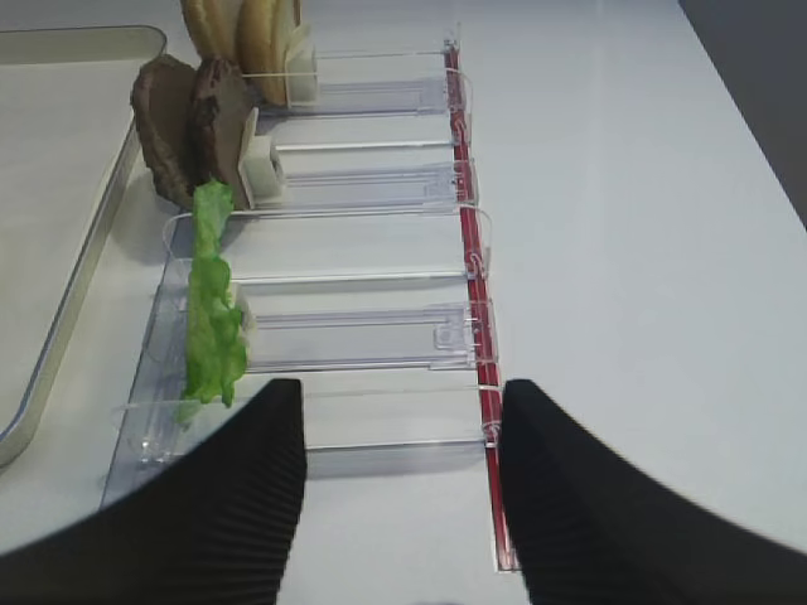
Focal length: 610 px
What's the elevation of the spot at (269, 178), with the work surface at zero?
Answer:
It's 2.9 centimetres up.
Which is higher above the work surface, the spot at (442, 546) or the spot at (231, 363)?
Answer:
The spot at (231, 363) is higher.
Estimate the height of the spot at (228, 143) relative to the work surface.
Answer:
Its height is 6.5 centimetres.
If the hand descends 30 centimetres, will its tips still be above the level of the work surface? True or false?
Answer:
false
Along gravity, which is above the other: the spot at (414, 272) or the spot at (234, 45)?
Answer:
It's the spot at (234, 45).
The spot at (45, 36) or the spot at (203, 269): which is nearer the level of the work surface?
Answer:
It's the spot at (45, 36).
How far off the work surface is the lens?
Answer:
It's 28.8 centimetres up.
